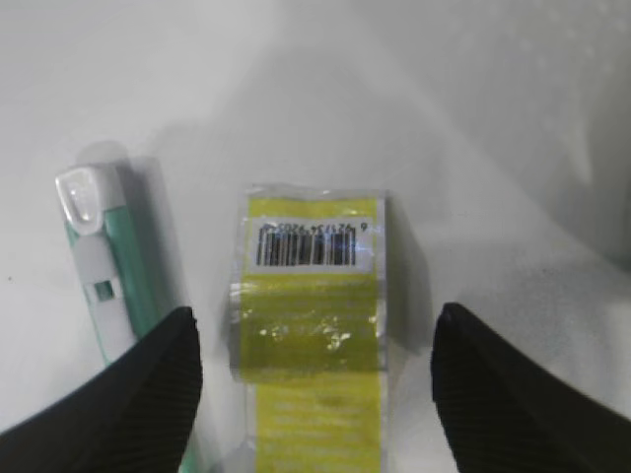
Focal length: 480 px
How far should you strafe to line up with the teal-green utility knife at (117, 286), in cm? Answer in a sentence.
The side-to-side move that centers the gripper on the teal-green utility knife at (117, 286) is 4.8 centimetres left.
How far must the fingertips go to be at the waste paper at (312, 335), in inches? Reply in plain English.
Straight-line range from the fingertips to the waste paper at (312, 335): 0.2 inches.
